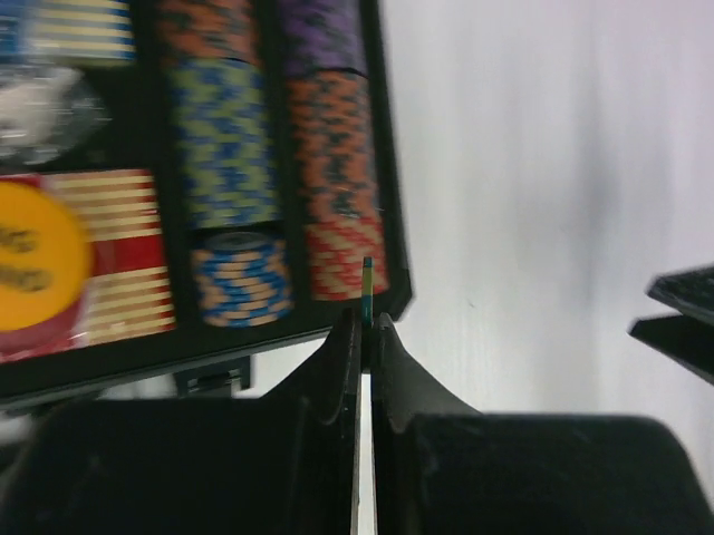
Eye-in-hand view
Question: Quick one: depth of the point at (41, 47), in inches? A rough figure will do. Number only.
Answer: 6

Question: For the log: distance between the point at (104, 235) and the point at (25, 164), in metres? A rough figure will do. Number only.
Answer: 0.04

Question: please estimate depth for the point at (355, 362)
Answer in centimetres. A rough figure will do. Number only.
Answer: 10

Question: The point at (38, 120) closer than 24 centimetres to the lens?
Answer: yes

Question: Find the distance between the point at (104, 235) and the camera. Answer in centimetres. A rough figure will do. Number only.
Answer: 16

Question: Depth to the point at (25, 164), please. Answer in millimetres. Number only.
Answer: 157

